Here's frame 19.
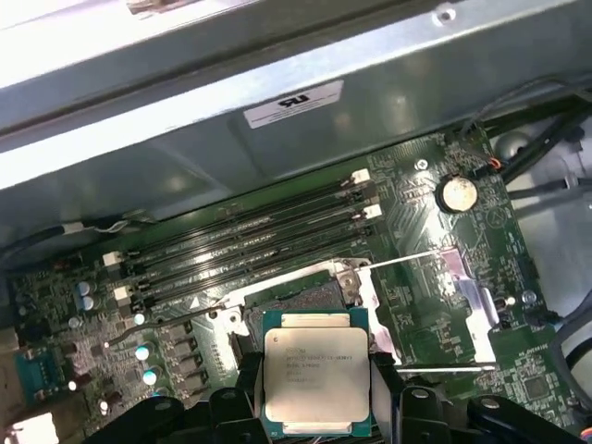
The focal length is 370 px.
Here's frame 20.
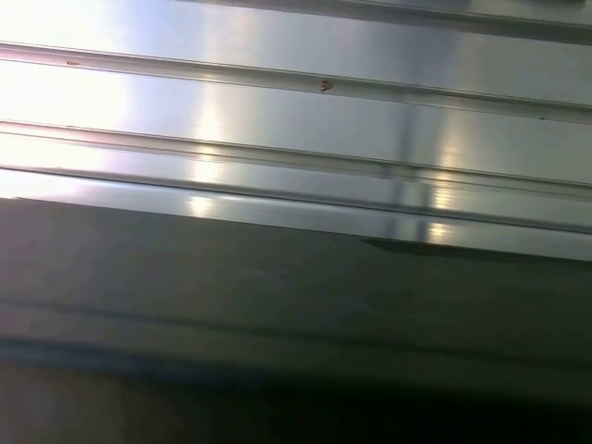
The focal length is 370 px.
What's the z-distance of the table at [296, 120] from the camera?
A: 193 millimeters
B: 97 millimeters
A: 193 millimeters
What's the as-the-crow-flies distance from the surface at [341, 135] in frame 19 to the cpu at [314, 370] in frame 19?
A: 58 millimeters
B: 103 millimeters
B: 103 millimeters
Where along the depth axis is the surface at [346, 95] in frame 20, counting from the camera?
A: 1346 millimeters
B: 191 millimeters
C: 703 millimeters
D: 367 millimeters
B: 191 millimeters
